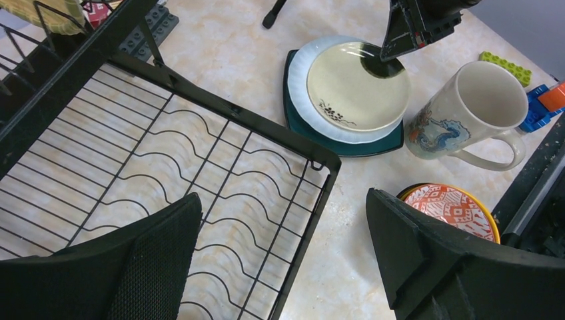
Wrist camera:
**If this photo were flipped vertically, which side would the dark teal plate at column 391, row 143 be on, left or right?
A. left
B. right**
B

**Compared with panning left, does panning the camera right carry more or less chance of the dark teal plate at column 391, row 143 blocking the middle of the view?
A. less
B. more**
B

